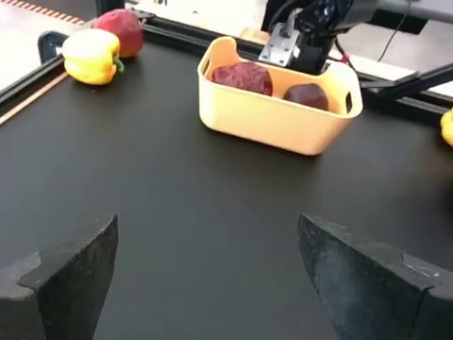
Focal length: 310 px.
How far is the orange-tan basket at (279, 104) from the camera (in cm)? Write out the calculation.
Physical span ≈ 19.2 cm
Edges: (198, 79), (356, 117)
Span in pixels = √((356 - 198)² + (117 - 79)²) = 163 px
Depth = focal length × physical span / span in pixels = 310 × 19.2 / 163 = 36.5 cm
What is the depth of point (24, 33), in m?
2.348
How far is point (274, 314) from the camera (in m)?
0.270
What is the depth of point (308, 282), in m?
0.293
